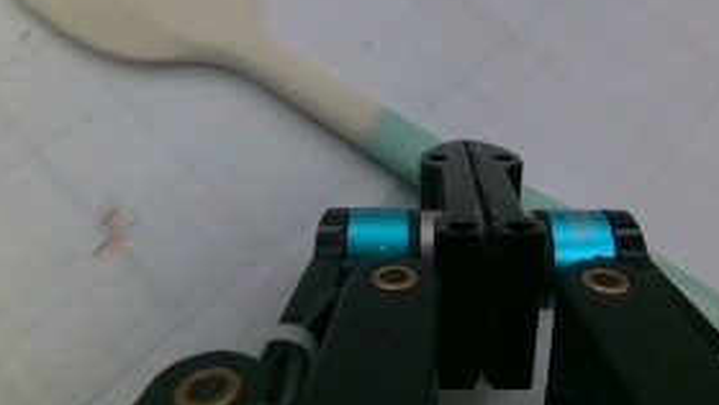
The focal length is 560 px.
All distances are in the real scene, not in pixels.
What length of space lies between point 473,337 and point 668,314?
0.99 inches

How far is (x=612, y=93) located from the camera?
131mm

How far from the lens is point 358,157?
0.389 ft

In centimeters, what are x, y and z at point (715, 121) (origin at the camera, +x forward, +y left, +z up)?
(12.9, -8.8, 2.0)

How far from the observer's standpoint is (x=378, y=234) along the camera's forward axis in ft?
0.27

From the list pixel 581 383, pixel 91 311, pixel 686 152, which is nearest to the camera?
pixel 581 383

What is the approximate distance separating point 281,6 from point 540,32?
67 millimetres

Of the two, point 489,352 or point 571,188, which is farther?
point 571,188

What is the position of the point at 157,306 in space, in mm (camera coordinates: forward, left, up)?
(103, 35, -18)

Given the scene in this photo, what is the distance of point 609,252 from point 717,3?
12.0cm

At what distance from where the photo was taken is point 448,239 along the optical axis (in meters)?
0.07

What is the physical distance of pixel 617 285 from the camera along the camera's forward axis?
6.5 cm

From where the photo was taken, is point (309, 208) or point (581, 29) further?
point (581, 29)

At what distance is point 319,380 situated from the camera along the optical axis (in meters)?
0.05

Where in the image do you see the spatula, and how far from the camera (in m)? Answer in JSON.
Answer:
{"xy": [188, 24], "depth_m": 0.133}

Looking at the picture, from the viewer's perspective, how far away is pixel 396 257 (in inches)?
2.85

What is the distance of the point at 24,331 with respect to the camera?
0.10 metres

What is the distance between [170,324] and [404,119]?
0.204 ft
